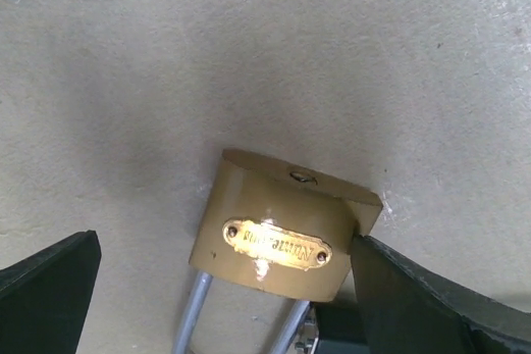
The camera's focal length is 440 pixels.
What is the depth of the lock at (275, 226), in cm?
14.4
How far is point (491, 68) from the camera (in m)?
0.14
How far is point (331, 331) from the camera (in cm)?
16.6
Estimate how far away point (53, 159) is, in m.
0.16
